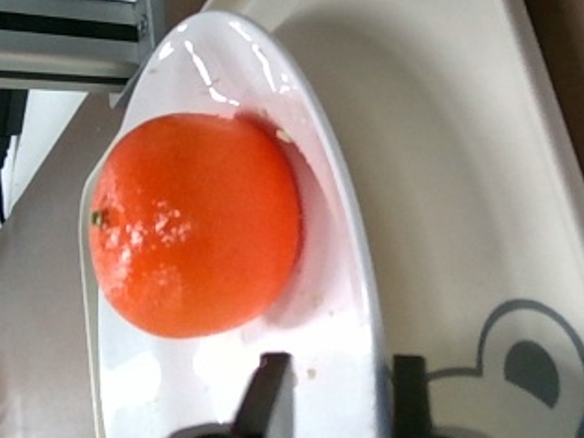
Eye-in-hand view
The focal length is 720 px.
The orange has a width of 66 mm.
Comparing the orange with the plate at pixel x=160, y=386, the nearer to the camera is the orange.
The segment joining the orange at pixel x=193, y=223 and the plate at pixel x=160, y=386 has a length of 144 mm.
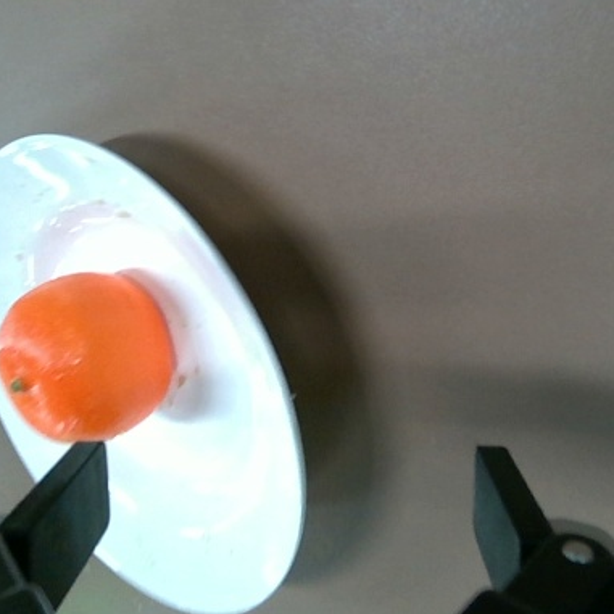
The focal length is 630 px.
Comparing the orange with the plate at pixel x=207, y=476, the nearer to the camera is the orange.
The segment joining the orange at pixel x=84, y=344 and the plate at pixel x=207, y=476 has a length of 91 mm.
